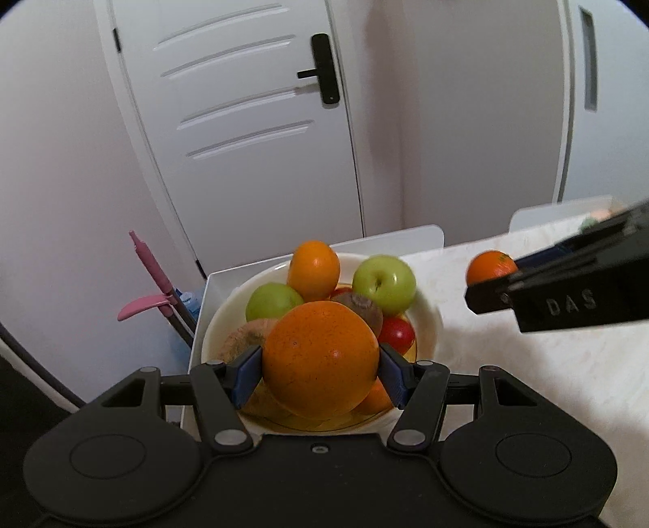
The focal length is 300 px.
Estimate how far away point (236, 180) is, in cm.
111.7
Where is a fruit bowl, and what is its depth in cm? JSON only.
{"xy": [424, 318], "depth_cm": 24.6}
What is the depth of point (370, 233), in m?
1.37
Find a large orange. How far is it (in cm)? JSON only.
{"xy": [321, 352], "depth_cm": 12.4}
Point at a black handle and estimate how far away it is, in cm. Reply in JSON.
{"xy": [325, 72], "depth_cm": 88.8}
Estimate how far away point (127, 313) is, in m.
0.43
